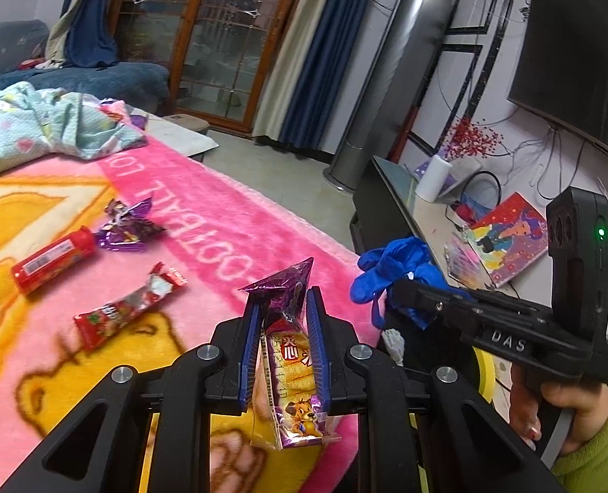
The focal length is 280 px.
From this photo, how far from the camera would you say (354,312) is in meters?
0.303

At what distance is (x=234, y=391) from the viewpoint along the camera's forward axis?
0.220ft

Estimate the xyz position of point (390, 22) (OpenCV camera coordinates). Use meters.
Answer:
(0.625, -1.493, 1.391)

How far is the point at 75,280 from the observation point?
19.9cm

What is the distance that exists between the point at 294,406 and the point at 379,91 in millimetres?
1931

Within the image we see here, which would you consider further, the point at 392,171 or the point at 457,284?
the point at 392,171

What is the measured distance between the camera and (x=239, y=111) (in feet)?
7.348

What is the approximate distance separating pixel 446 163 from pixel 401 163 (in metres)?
0.944

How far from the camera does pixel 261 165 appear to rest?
1.897m

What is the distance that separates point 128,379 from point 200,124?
1.742 m

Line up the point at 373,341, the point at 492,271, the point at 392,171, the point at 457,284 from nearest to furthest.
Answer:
the point at 373,341, the point at 457,284, the point at 492,271, the point at 392,171

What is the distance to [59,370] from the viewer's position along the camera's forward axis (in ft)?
0.444

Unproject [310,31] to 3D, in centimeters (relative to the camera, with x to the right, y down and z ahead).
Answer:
(7.7, -149.1, 154.7)

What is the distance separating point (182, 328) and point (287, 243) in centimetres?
18.0

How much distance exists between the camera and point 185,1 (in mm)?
1528

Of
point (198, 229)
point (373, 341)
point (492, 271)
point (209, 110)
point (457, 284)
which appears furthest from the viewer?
point (209, 110)

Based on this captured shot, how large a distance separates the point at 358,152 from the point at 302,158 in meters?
0.560

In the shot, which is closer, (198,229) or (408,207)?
(198,229)

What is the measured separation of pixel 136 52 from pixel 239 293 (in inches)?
108.52

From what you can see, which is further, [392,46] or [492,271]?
[392,46]

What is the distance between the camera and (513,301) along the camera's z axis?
177 millimetres

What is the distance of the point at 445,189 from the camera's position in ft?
3.880

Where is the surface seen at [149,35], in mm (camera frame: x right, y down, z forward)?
(-1333, -1873, 1691)
